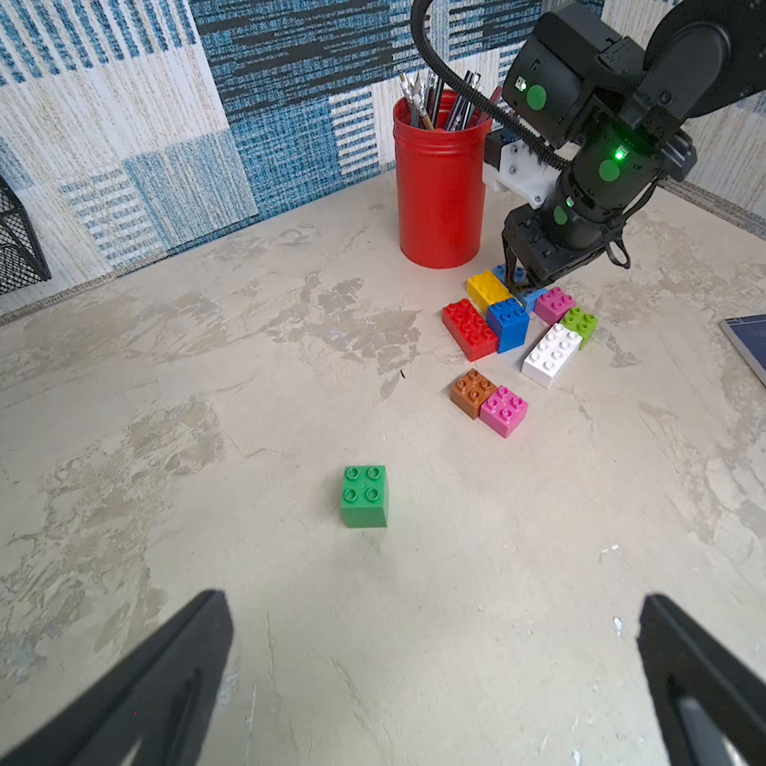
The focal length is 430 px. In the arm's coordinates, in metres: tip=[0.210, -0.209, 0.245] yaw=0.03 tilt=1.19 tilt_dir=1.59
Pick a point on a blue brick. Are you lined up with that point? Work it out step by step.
Blue brick: pixel (507, 317)
Spot straight below the gripper: (441, 715)
Error right in the image: about 0.068 m
Error up in the image: about 0.289 m
Image right, in the arm's axes = (cos(yaw), sin(yaw)) = (cos(0.03), sin(0.03)) = (1.000, 0.030)
Image up, in the arm's axes = (-sin(yaw), cos(yaw)) = (-0.030, 1.000)
Move = error right * image right + error up * image up = 0.068 * (1.000, 0.030) + 0.289 * (-0.030, 1.000) = (0.059, 0.291) m
New position = tip + move = (0.210, -0.209) + (0.059, 0.291) = (0.269, 0.082) m
Distance to move = sqrt(0.059^2 + 0.291^2) = 0.297 m
Lined up (within 0.02 m)? 0.297 >= 0.02, so no
